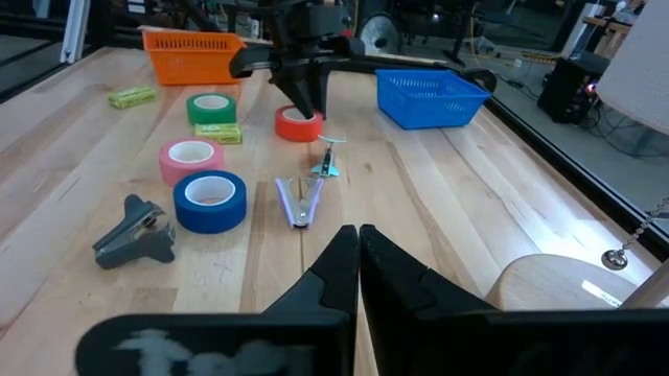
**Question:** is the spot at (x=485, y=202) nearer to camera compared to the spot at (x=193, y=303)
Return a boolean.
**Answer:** False

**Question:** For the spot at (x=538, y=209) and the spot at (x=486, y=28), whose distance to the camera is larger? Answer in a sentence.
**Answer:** Checking the spot at (x=538, y=209) against the spot at (x=486, y=28), the farther from the camera turns out to be the spot at (x=486, y=28).

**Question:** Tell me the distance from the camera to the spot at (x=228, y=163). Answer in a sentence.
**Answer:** From where the picture was taken, the spot at (x=228, y=163) is about 37.3 cm away.

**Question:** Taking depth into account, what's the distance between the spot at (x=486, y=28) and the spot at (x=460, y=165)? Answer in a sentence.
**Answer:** The distance from the spot at (x=486, y=28) to the spot at (x=460, y=165) is 440.7 cm.

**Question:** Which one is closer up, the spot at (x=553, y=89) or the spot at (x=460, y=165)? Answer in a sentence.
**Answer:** From the camera's viewpoint, the closer of the spot at (x=553, y=89) and the spot at (x=460, y=165) is the spot at (x=460, y=165).

